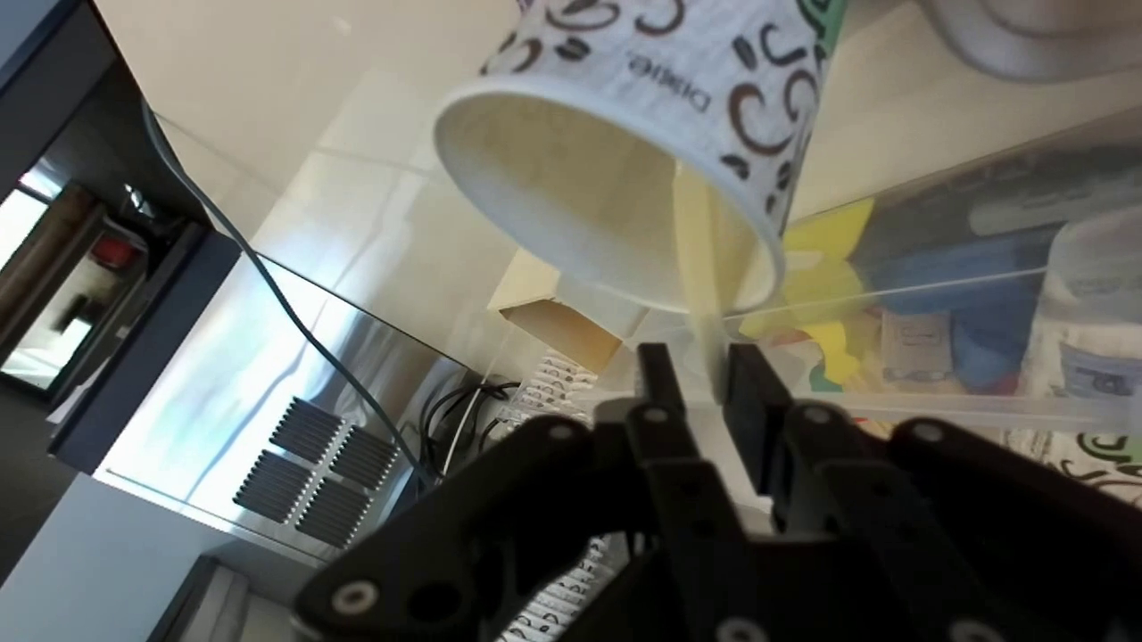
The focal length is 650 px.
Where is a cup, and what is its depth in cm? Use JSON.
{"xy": [628, 87], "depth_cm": 11.6}
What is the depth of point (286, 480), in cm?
117.9
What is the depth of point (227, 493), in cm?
114.1
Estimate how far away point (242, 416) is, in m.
1.17
